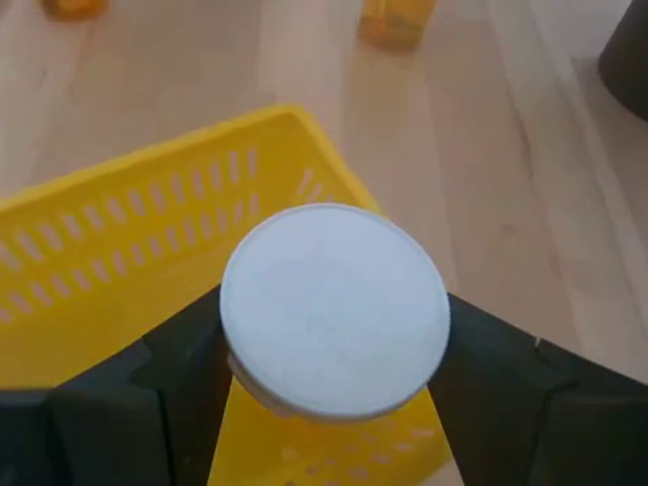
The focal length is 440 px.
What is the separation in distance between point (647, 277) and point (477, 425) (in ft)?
0.585

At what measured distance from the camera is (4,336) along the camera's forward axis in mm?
138

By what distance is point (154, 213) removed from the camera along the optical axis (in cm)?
14.1

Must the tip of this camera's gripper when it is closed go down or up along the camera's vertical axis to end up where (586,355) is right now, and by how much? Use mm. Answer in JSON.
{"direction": "down", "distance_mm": 28}

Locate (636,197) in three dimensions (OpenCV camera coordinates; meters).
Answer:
(0.157, -0.023, 0.236)

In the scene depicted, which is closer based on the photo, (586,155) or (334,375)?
(334,375)

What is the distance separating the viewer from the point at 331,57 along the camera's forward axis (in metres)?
0.252

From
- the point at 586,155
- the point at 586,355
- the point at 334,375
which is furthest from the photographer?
the point at 586,155

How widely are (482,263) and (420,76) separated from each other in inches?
4.67

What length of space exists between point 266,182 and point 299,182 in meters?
0.012

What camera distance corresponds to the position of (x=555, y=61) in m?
0.282

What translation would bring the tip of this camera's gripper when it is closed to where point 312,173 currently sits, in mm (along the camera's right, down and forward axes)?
(-4, -42, 42)

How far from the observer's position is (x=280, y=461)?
0.486 feet

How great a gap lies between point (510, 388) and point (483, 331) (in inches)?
0.55

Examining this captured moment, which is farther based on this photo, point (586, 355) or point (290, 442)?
point (586, 355)

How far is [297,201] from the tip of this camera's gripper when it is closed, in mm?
64

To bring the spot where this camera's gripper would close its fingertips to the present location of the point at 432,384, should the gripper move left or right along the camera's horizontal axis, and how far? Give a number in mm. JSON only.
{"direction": "right", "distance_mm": 24}

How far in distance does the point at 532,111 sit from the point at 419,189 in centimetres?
9.5

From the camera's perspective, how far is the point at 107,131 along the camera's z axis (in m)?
0.201

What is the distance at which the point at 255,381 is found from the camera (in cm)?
8.1

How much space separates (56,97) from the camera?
0.677ft

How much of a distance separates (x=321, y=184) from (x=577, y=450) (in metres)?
0.107

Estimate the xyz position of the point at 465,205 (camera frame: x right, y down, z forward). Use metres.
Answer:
(0.066, -0.018, 0.216)

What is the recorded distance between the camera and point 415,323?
3.54 inches

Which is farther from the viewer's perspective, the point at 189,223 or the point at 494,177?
the point at 494,177

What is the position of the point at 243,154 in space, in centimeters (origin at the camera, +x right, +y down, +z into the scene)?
(-2.7, -3.0, 14.5)

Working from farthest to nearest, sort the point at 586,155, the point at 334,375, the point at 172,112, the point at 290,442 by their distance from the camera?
the point at 586,155 → the point at 172,112 → the point at 290,442 → the point at 334,375
